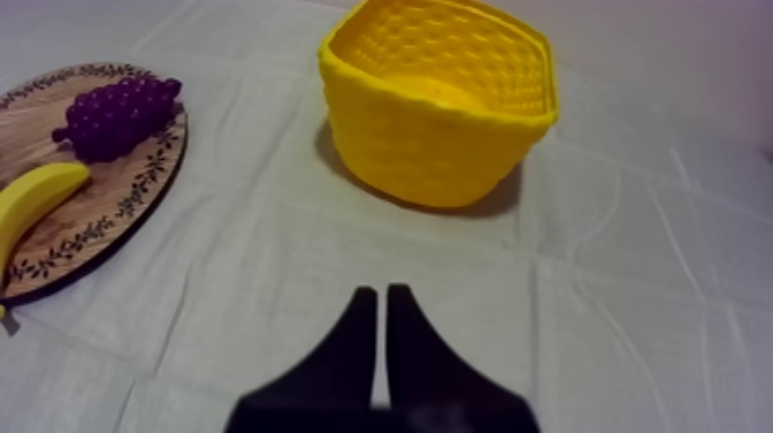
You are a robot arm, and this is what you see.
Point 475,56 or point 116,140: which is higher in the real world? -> point 475,56
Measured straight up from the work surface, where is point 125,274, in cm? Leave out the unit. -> 0.0
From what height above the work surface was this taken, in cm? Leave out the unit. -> 26.0
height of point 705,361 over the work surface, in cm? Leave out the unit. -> 0.0
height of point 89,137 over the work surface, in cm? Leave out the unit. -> 2.8
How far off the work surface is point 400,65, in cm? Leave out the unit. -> 2.0
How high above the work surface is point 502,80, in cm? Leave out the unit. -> 4.2
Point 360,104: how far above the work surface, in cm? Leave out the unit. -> 8.7
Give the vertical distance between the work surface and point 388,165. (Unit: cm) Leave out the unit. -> 4.1
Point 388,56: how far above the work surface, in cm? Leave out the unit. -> 3.2
